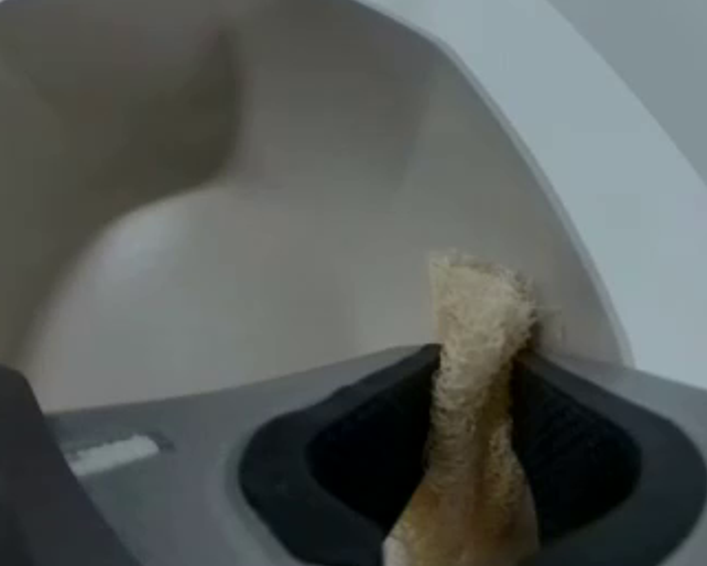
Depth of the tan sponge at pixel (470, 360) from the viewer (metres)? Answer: Looks like 0.098 m.
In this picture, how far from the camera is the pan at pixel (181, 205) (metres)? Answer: Roughly 0.175 m.
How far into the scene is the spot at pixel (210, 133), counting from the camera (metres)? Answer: Looks like 0.166 m.
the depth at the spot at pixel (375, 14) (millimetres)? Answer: It's 99 mm away.
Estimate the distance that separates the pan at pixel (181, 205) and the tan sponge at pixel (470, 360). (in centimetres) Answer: Around 15.8 cm, point to point.
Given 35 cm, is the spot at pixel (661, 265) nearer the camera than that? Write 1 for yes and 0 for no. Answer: 1
